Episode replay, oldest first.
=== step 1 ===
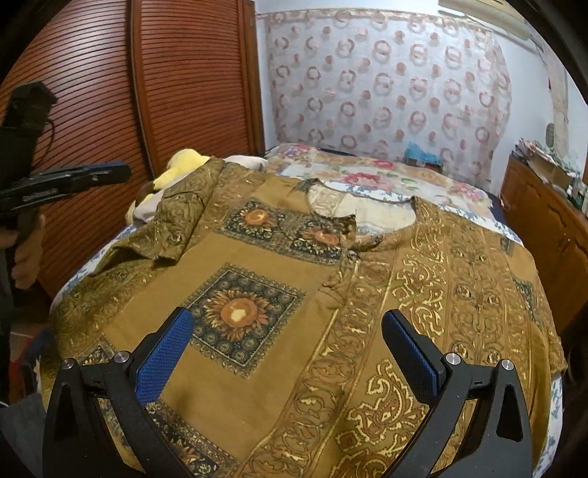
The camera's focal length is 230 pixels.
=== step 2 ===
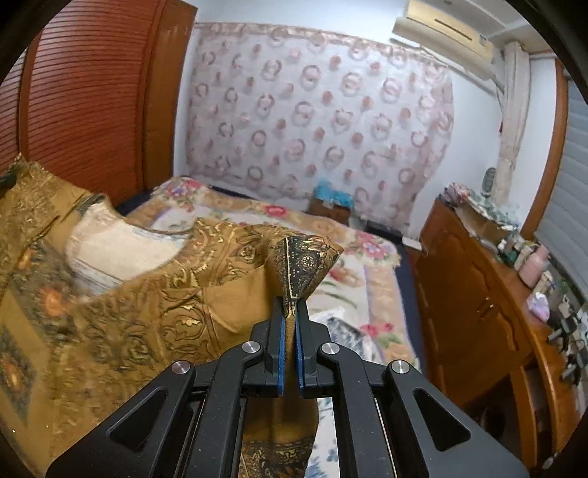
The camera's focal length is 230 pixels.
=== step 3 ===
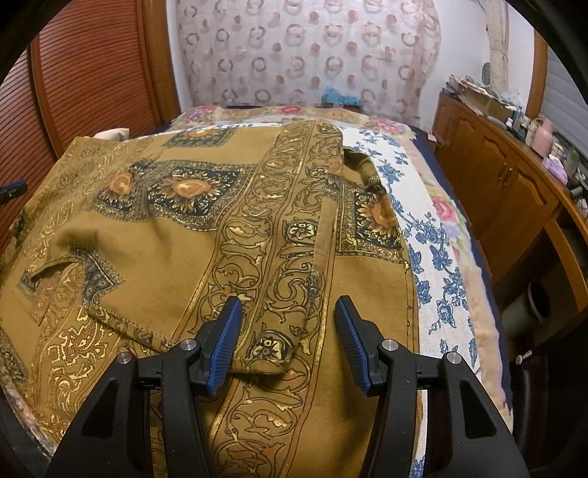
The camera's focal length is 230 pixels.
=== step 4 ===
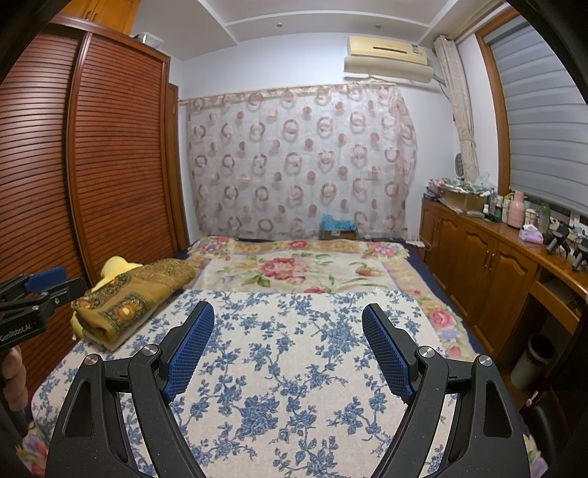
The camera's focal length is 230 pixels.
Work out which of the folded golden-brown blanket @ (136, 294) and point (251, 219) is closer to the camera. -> the folded golden-brown blanket @ (136, 294)
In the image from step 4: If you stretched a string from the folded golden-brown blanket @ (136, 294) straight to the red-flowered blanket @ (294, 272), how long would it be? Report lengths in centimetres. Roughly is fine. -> 84 cm
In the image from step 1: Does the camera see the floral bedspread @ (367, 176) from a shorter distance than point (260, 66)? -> yes
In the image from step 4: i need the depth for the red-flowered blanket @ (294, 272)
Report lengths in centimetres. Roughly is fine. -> 114 cm
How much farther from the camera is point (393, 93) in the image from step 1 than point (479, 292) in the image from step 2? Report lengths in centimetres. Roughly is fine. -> 59 cm
